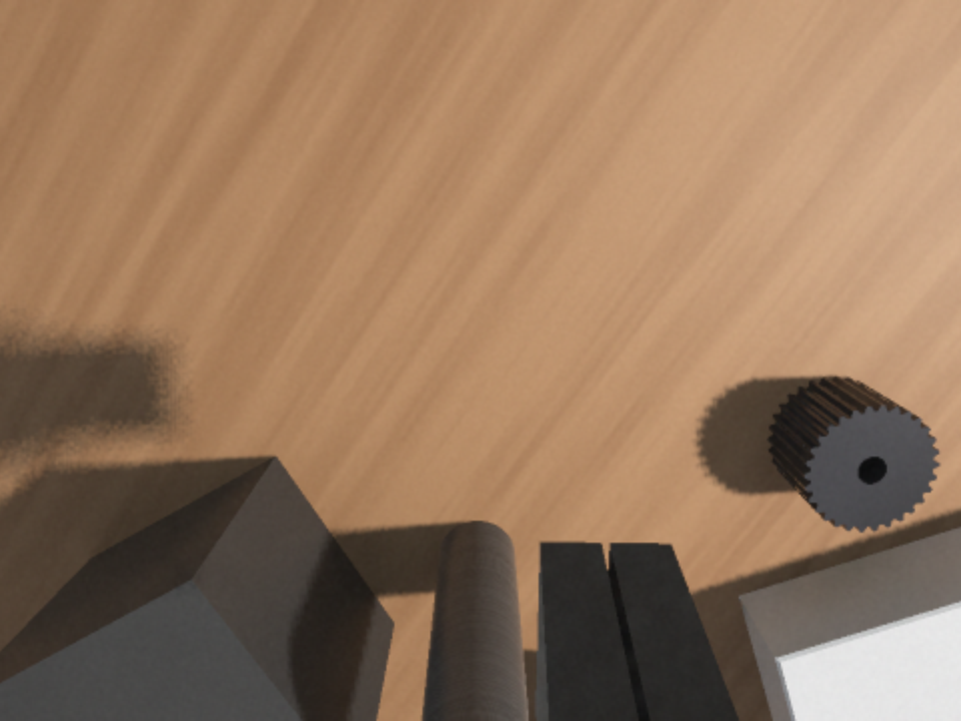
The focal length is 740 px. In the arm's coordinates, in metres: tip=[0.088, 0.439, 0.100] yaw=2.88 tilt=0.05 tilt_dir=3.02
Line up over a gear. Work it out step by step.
Gear: at (835, 445)
Spot straight below the gripper: (537, 375)
Error right in the image ≈ 0.065 m
Error up in the image ≈ -0.010 m
Image right, in the arm's axes = (cos(yaw), sin(yaw)) = (cos(2.88), sin(2.88)) = (-0.966, 0.259)
Image up, in the arm's axes = (-sin(yaw), cos(yaw)) = (-0.259, -0.966)
Move = error right × image right + error up × image up = 0.065 × (-0.966, 0.259) + (-0.010) × (-0.259, -0.966) = (-0.060, 0.026) m
New position = tip + move = (0.088, 0.439) + (-0.060, 0.026) = (0.028, 0.465) m
Length of the move = √((-0.060)² + 0.026²) = 0.065 m
Lined up before moving (within 0.02 m)? 0.065 ≥ 0.02, so no
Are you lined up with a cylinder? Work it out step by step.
Cylinder: at (475, 629)
Spot straight below the gripper: (537, 375)
Error right in the image ≈ -0.014 m
Error up in the image ≈ -0.039 m
Image right, in the arm's axes = (cos(yaw), sin(yaw)) = (cos(2.88), sin(2.88)) = (-0.966, 0.259)
Image up, in the arm's axes = (-sin(yaw), cos(yaw)) = (-0.259, -0.966)
Move = error right × image right + error up × image up = -0.014 × (-0.966, 0.259) + (-0.039) × (-0.259, -0.966) = (0.024, 0.034) m
New position = tip + move = (0.088, 0.439) + (0.024, 0.034) = (0.112, 0.473) m
Length of the move = √(0.024² + 0.034²) = 0.042 m
Lined up (within 0.02 m)? 0.042 ≥ 0.02, so no
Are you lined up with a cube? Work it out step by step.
Cube: at (201, 623)
Spot straight below the gripper: (537, 375)
Error right in the image ≈ -0.063 m
Error up in the image ≈ -0.029 m
Image right, in the arm's axes = (cos(yaw), sin(yaw)) = (cos(2.88), sin(2.88)) = (-0.966, 0.259)
Image up, in the arm's axes = (-sin(yaw), cos(yaw)) = (-0.259, -0.966)
Move = error right × image right + error up × image up = -0.063 × (-0.966, 0.259) + (-0.029) × (-0.259, -0.966) = (0.068, 0.012) m
New position = tip + move = (0.088, 0.439) + (0.068, 0.012) = (0.156, 0.451) m
Length of the move = √(0.068² + 0.012²) = 0.069 m
Lined up (within 0.02 m)? 0.069 ≥ 0.02, so no
